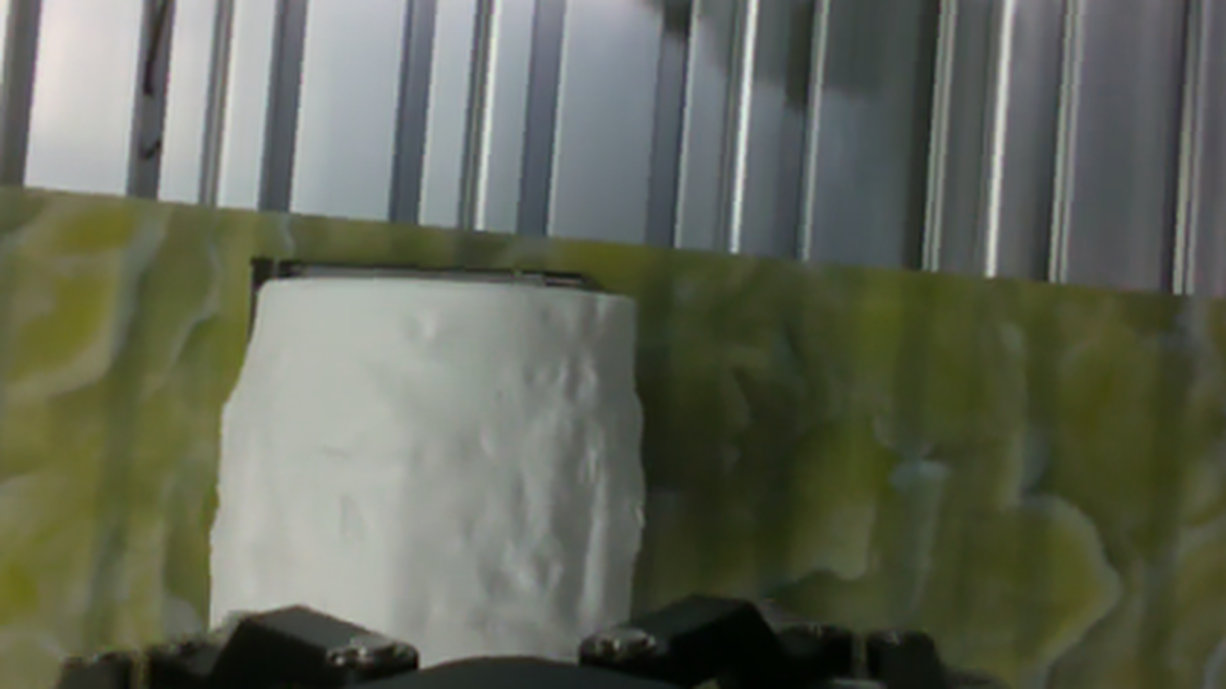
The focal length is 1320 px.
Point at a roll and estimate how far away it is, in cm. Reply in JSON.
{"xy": [433, 418], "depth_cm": 26.5}
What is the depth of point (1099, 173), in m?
0.40
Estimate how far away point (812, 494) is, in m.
0.38
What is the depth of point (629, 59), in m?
0.39
